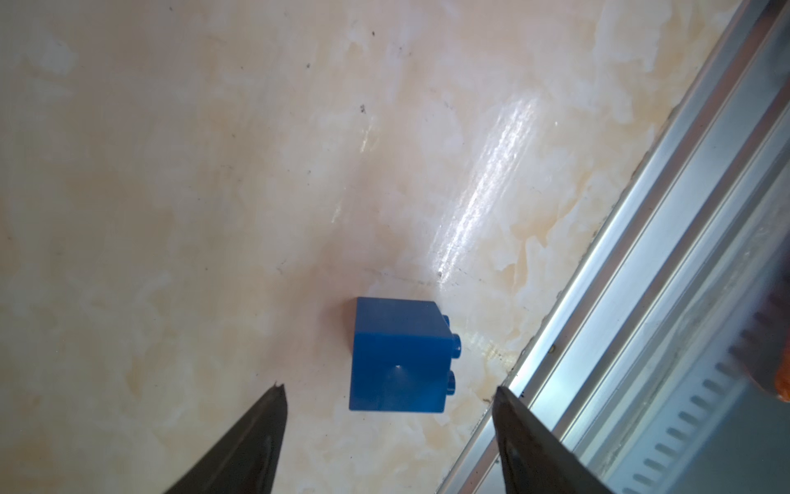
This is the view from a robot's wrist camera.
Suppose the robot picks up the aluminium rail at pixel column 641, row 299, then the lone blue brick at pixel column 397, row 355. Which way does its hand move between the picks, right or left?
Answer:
left
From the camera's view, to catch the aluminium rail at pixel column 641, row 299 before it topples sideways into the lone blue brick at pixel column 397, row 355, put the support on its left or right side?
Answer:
left
